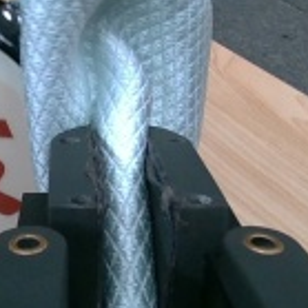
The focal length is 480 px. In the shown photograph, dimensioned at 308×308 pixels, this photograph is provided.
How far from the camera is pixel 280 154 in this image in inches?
15.93

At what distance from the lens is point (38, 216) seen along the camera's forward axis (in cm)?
8.1

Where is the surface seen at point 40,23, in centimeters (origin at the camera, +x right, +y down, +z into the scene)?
(-2.1, -2.4, 8.5)

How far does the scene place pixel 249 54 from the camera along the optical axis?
1.280m

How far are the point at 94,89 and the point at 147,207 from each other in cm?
2.7

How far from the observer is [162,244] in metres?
0.083

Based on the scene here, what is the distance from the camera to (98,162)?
0.094 meters

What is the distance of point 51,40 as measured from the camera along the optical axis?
8.7cm

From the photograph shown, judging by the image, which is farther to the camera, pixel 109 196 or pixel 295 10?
pixel 295 10

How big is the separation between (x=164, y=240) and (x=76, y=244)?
15 mm

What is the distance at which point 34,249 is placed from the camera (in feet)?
0.224

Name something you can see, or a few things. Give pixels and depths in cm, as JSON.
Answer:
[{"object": "cloth", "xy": [111, 29], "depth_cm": 9.8}]

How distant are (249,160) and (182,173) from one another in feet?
1.068

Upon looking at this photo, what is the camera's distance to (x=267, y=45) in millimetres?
1290

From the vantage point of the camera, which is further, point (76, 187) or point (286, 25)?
point (286, 25)

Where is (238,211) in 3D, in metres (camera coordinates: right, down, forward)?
(0.061, 0.043, 0.380)

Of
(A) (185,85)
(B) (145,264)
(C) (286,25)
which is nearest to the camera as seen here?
(B) (145,264)

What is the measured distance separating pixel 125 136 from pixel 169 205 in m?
0.023
